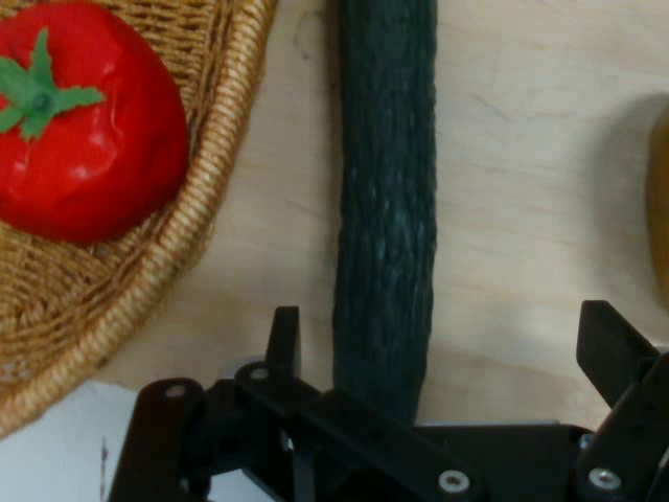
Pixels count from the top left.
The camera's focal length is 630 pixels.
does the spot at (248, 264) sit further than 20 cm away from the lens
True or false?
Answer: True.
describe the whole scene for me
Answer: A long dark green cucumber lies on a pale wooden surface, with a woven basket holding a red tomato to its left. Black gripper fingers reach in from the bottom edge. Part of a rounded orange-brown object shows at the right edge.
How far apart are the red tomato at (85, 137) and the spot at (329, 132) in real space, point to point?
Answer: 10.1 cm.
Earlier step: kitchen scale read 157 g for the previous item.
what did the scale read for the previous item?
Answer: 157 g
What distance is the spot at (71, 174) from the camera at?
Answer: 20.5 cm.
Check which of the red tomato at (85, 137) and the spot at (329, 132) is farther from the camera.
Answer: The spot at (329, 132).
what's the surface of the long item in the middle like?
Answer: bumpy and ridged
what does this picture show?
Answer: A wrist camera view of a black gripper by a cucumber on a light wood surface, with a tomato in a wicker basket beside it.
